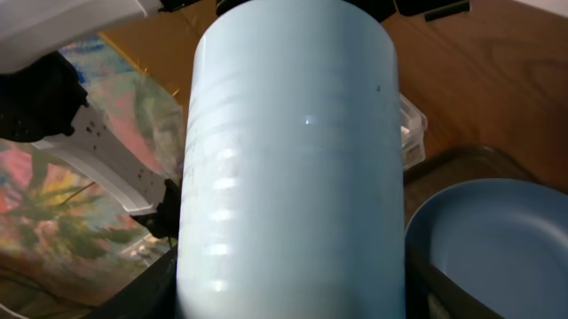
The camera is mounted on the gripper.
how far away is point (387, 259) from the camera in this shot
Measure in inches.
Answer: 2.7
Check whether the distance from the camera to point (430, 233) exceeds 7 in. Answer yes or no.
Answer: Yes
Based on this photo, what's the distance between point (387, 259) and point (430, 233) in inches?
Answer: 14.4
